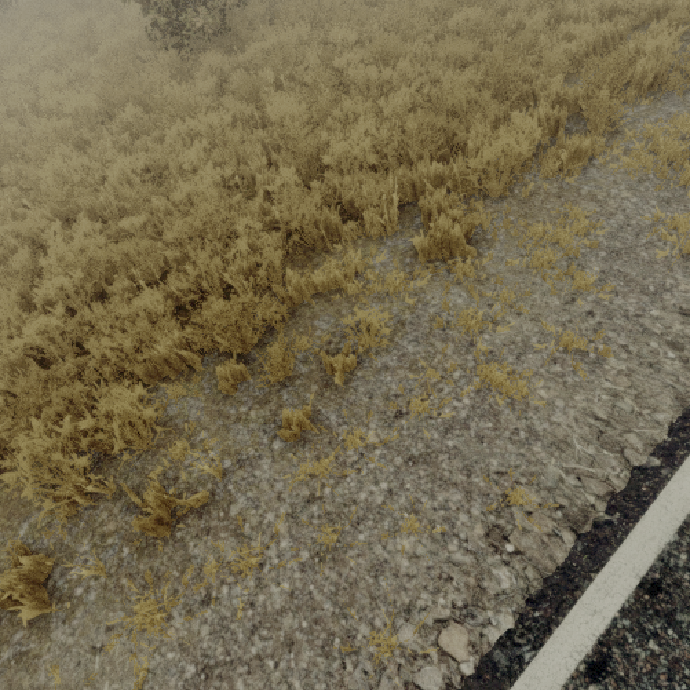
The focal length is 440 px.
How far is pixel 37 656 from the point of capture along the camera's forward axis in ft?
9.49

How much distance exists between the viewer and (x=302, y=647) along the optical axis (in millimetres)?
2803

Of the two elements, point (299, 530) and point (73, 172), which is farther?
point (73, 172)

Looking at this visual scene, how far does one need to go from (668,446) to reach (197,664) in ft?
11.6

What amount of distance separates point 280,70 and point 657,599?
9083 millimetres

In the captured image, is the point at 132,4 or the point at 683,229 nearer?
the point at 683,229

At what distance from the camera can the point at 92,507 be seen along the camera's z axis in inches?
139

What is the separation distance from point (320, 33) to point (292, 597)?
10.1 metres

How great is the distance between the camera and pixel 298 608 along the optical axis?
9.65ft

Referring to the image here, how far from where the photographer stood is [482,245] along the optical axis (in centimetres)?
489

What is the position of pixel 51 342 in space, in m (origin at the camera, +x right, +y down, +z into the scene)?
(-3.23, -0.03, 4.59)

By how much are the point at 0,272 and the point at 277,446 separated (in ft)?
16.8

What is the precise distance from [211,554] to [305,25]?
976 cm

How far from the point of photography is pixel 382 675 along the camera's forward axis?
2.67m

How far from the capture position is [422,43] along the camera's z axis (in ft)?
25.8

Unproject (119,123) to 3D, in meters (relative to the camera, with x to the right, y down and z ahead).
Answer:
(-4.11, -4.00, 7.69)

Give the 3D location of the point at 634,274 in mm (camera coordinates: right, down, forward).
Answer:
(2695, -656, 4395)

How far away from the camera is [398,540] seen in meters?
3.15

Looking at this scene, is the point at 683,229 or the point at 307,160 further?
the point at 307,160

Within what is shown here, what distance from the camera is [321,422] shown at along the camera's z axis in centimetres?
379

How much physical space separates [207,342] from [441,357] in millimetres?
2243

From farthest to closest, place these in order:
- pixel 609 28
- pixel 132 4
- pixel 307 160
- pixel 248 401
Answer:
1. pixel 132 4
2. pixel 609 28
3. pixel 307 160
4. pixel 248 401

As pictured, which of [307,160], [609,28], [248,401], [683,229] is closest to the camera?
[248,401]
